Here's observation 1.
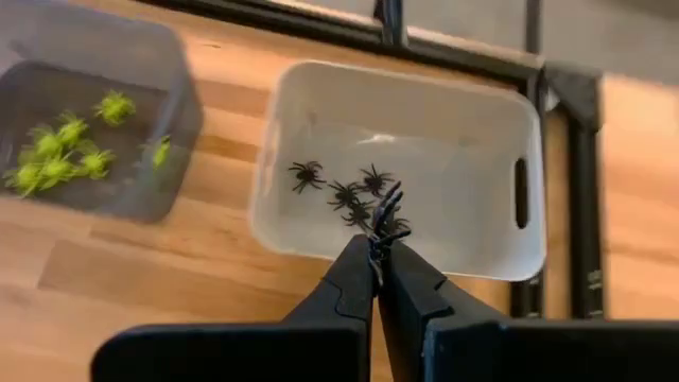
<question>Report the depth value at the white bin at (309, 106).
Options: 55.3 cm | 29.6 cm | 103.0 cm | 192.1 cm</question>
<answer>29.6 cm</answer>
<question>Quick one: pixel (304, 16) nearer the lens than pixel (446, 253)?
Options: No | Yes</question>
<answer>No</answer>
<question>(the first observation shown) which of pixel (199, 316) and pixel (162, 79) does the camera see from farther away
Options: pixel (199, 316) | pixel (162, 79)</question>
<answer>pixel (162, 79)</answer>
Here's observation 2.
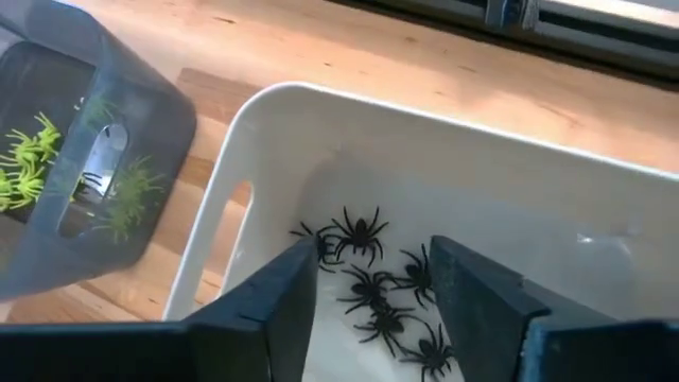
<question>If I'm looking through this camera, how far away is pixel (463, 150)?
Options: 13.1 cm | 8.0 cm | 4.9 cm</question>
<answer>13.1 cm</answer>
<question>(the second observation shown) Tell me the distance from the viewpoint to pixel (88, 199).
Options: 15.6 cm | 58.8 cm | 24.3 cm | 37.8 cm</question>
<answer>15.6 cm</answer>
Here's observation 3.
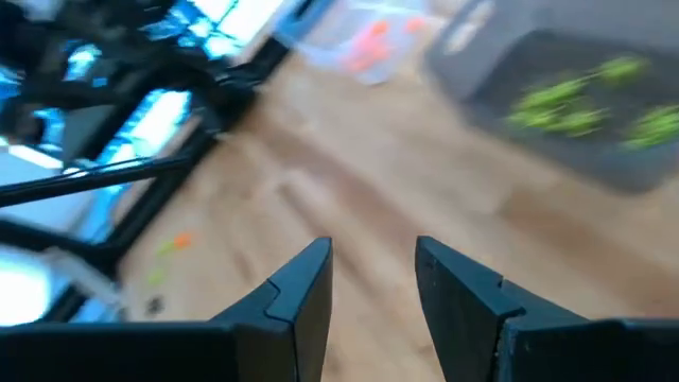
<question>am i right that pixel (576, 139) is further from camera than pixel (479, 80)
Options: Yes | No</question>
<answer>No</answer>
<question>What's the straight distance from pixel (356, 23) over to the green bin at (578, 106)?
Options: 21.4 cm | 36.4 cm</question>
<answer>36.4 cm</answer>
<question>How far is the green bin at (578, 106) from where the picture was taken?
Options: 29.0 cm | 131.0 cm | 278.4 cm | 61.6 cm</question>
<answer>29.0 cm</answer>
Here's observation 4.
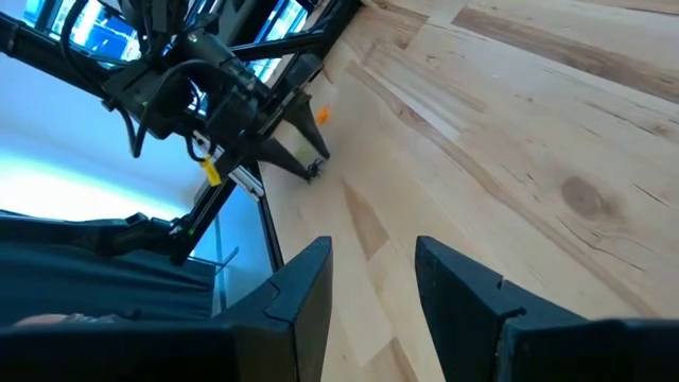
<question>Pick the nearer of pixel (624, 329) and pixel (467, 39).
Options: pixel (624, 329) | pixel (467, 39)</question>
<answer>pixel (624, 329)</answer>
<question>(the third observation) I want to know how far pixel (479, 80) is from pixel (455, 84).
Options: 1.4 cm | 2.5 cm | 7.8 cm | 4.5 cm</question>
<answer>2.5 cm</answer>
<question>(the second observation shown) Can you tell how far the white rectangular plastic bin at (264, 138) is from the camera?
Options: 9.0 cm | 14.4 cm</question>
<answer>14.4 cm</answer>
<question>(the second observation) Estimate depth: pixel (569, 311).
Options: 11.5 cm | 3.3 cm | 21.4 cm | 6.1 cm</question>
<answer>6.1 cm</answer>
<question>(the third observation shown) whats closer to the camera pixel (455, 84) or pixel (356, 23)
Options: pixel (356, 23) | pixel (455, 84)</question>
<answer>pixel (455, 84)</answer>
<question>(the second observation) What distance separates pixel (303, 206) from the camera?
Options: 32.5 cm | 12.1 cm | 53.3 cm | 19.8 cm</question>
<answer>19.8 cm</answer>
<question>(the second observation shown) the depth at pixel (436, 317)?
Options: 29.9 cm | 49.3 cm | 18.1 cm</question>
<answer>18.1 cm</answer>
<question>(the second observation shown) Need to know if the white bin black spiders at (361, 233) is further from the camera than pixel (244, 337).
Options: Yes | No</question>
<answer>Yes</answer>
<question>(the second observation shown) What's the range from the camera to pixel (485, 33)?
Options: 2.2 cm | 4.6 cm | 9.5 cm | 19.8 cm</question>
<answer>19.8 cm</answer>
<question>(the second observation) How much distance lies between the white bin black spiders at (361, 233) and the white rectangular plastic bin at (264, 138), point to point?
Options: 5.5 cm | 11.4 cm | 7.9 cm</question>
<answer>7.9 cm</answer>
